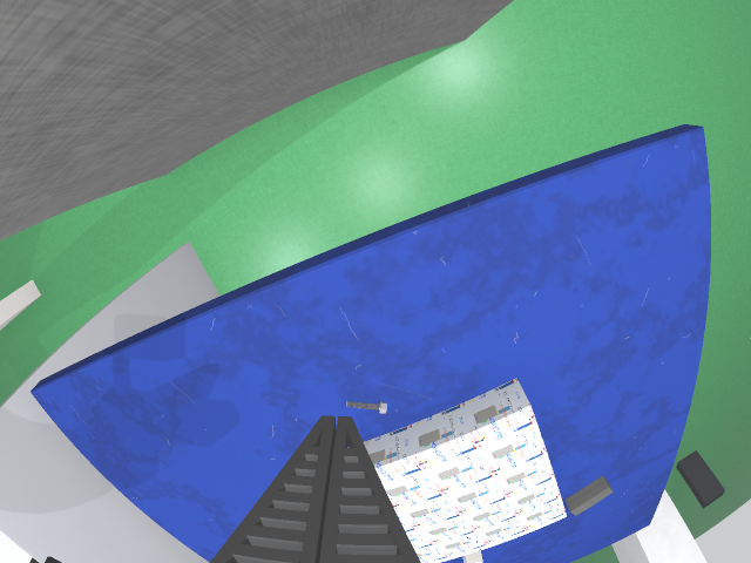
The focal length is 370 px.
- What forward distance along the gripper's axis separates the fingertips from the bolt?
A) 0.31m
B) 0.17m
C) 0.55m
D) 0.99m
- B)
- Sideways and up-down adjustment to point the claw at the box seen at <469, 475>?
A) left 0.10m / up 0.22m
B) right 0.10m / up 0.22m
C) left 0.10m / down 0.22m
D) right 0.10m / down 0.22m
- D)
- Could you work out how far sideways the hand has to go to line up with the surface at <410, 235>?
A) left 0.03m
B) right 0.03m
- B)
- Please report the left/right offset of the surface at <428, 463> from the gripper.
A) right 0.06m
B) left 0.06m
- A)
- Please say distance from gripper finger tip until the surface at <252, 336>.
A) 0.05m
B) 0.21m
C) 0.10m
D) 0.46m
- B)
